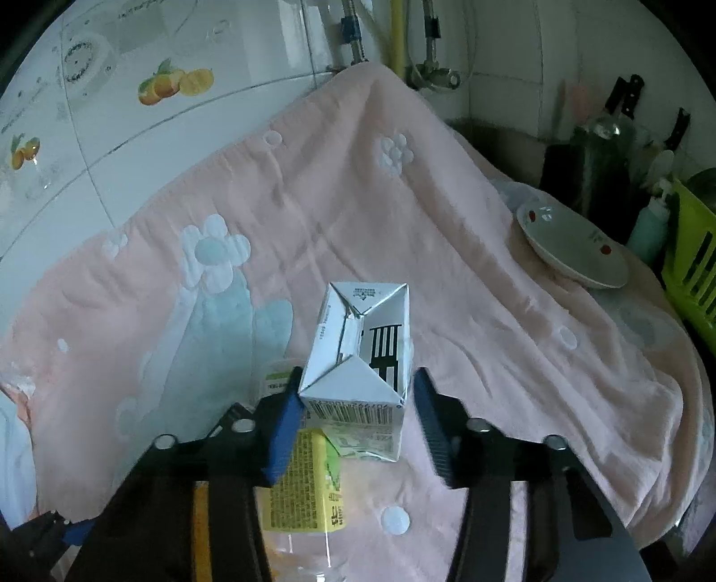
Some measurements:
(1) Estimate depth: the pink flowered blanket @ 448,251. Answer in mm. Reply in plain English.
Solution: Roughly 269 millimetres from the viewpoint.
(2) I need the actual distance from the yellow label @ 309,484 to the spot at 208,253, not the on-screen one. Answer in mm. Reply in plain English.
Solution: approx 282 millimetres
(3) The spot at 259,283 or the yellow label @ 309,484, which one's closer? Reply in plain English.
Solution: It looks like the yellow label @ 309,484 is nearer.
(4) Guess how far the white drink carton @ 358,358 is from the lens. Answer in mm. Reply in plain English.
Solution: 104 millimetres, roughly.
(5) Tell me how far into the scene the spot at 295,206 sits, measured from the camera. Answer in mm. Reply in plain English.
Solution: About 301 millimetres from the camera.
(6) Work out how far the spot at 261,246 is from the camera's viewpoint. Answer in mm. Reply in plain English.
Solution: I'd estimate 307 millimetres.
